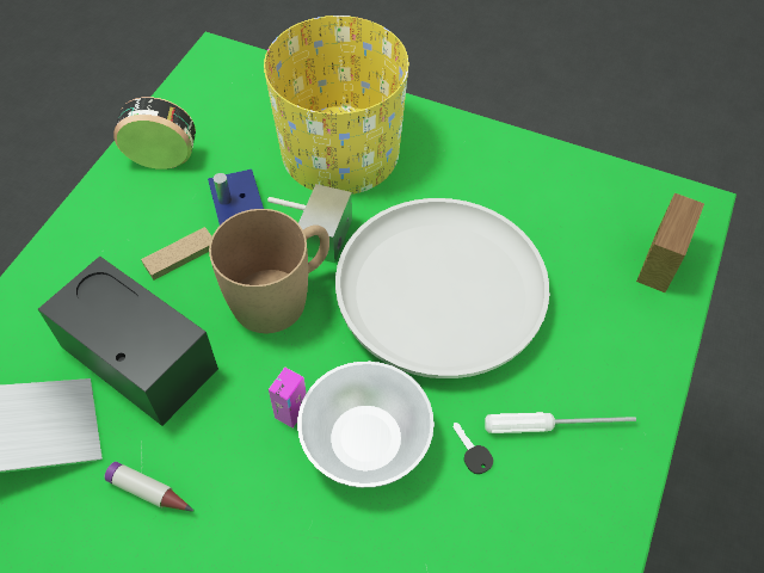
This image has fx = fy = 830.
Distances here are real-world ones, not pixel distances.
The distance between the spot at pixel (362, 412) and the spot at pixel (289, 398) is 3.3 inches.
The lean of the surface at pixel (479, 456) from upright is 90 deg.
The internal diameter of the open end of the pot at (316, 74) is 5.8 inches.
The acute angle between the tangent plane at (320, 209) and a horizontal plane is 0 deg.
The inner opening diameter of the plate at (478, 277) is 8.1 inches.
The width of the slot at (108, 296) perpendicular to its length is 1.5 inches.
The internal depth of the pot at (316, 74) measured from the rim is 5.0 inches.
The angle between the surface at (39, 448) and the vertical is 68 deg.
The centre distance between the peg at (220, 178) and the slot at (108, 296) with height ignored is 7.2 inches.
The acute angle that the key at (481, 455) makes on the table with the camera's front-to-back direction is 30 deg.
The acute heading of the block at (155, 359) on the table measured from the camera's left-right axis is 37 deg.
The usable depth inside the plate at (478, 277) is 0.8 inches.
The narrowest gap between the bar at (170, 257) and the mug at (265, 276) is 2.0 inches.
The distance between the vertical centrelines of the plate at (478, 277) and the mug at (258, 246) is 7.0 inches.
